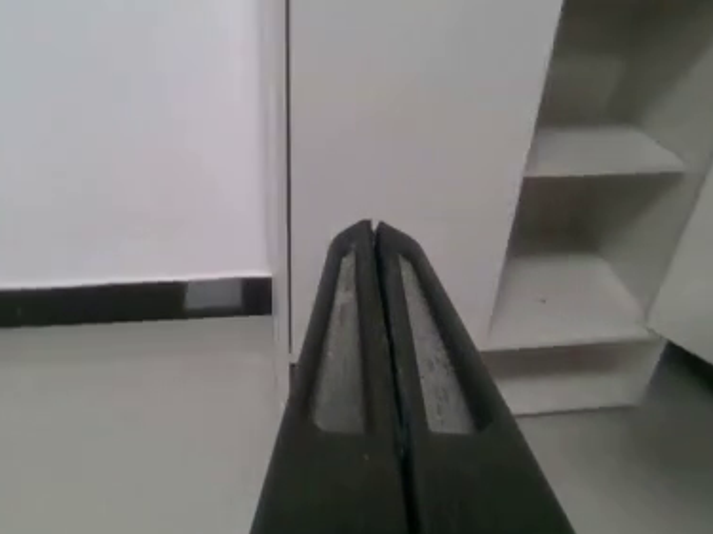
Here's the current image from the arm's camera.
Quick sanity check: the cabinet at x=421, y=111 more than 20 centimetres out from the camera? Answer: Yes
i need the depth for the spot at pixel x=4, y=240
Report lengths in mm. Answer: About 767 millimetres
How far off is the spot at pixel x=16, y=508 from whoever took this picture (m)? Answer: About 0.636 metres
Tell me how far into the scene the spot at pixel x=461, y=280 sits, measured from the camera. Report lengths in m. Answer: About 0.645 metres
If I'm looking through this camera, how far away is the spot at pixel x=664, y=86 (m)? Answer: About 0.712 metres
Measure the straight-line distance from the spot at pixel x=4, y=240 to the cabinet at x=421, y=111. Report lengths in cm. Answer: About 56.8 centimetres
